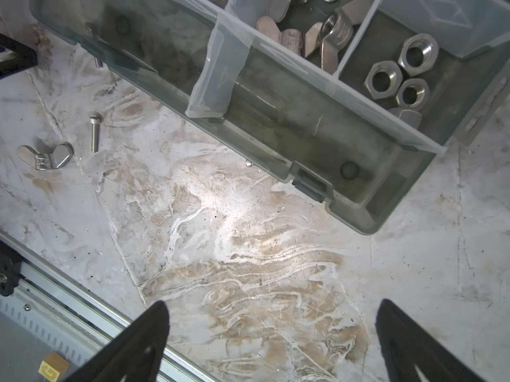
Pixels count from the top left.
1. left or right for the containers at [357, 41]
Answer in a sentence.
To grasp the containers at [357, 41], the jaws have to slide right.
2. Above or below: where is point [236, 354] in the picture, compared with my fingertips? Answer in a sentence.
In the picture, point [236, 354] is below the fingertips.
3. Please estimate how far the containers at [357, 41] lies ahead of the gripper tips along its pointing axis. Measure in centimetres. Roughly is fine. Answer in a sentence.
Looking down the gripper's axis, the fingertips are behind the containers at [357, 41] by 8 centimetres.
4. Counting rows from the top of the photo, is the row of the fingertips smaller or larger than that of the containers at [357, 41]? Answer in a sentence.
The row number is larger for the fingertips.
